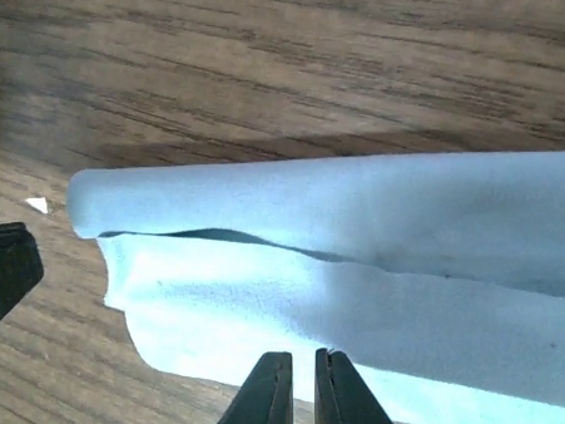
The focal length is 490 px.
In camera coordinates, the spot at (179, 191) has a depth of 10.8 centimetres.
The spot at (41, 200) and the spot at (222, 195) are 6.6 centimetres apart.
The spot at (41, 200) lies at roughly 14.0 centimetres from the camera.
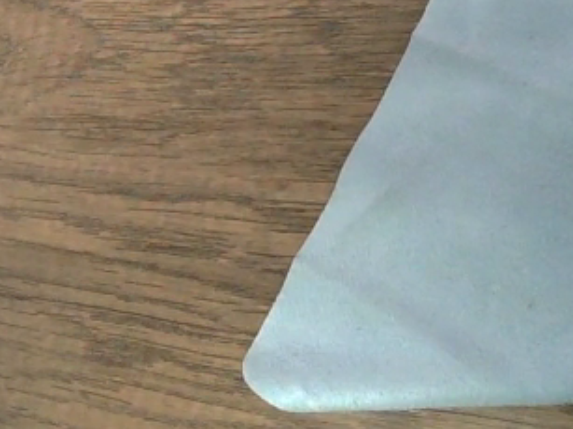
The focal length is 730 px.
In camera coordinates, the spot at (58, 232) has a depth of 20.1 centimetres.
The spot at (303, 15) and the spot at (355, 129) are 3.3 centimetres apart.
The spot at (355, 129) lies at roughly 16.7 centimetres from the camera.
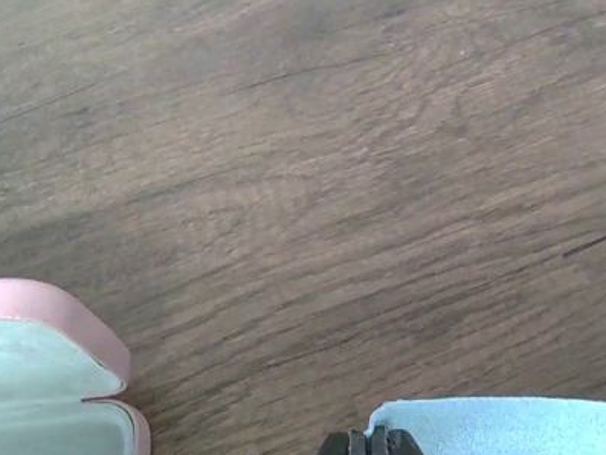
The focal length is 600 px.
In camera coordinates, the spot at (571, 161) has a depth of 26.0 centimetres.
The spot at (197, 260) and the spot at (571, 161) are 17.3 centimetres apart.
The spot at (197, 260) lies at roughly 26.9 centimetres from the camera.
